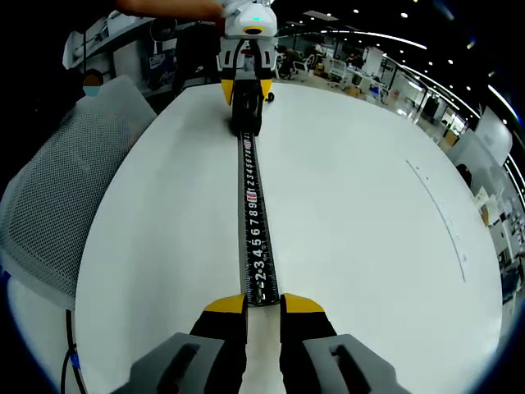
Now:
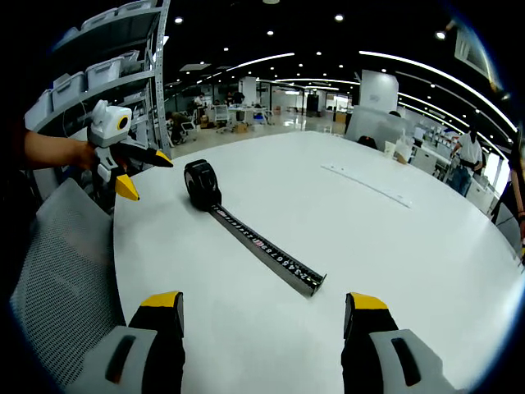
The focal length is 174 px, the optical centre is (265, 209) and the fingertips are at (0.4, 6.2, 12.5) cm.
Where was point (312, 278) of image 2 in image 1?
[266, 288]
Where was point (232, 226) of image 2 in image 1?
[244, 162]
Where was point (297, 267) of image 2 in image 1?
[264, 257]
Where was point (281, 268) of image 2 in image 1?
[247, 245]
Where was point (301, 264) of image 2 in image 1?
[271, 258]
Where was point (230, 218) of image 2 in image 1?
[250, 153]
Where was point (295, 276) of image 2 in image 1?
[251, 267]
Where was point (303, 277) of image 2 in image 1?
[258, 277]
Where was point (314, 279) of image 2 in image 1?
[268, 291]
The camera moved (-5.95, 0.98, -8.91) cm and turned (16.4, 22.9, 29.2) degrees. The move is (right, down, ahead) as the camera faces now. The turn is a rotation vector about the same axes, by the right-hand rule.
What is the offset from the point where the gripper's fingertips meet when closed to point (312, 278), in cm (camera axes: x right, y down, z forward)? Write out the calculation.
In image 1: (266, 288)
Lens distortion: small
With the camera's turn undone = (266, 288) rotated by (-16.4, -22.9, -29.2) degrees = (253, 367)
Disparity in y = 367 - 278 = 89 px
Pixels from centre = 367 - 209 = 158 px
Depth = (focal length * move down - pixels from centre * move ahead) / disparity = (174 * 0.98 - 158 * (-8.91)) / 89 = (170.52 - (-1407.78)) / 89 = 1578.3 / 89 = 17.7 cm
Right of the camera ≈ 5.2 cm
Down from the camera ≈ 7.7 cm
Offset = (right, down, depth) - fingertips = (5.2, 7.7, 17.7) - (0.4, 6.2, 12.5) = (4.8, 1.5, 5.2) cm
If I closed now, would that point be between the fingertips? no
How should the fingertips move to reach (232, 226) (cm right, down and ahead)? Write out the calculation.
In image 1: (244, 162)
Lens distortion: small
With the camera's turn undone = (244, 162) rotated by (-16.4, -22.9, -29.2) degrees = (159, 246)
Disparity in x = 159 - 232 = -73 px
Pixels from centre = 159 - 265 = -106 px
Depth = (focal length * move right - pixels from centre * move ahead) / disparity = (174 * (-5.95) - (-106) * (-8.91)) / (-73) = (-1035.3 - 944.46) / (-73) = -1979.76 / (-73) = 27.1 cm
Right of the camera = (x - centre x) * depth / focal length = (232 - 265) * 27.1 / 174 = -5.1 cm
Down from the camera = (y - centre y) * depth / focal length = (226 - 209) * 27.1 / 174 = 2.6 cm
Offset = (right, down, depth) - fingertips = (-5.1, 2.6, 27.1) - (0.4, 6.2, 12.5) = (-5.5, -3.6, 14.6) cm
If I closed now, would that point be between the fingertips? no
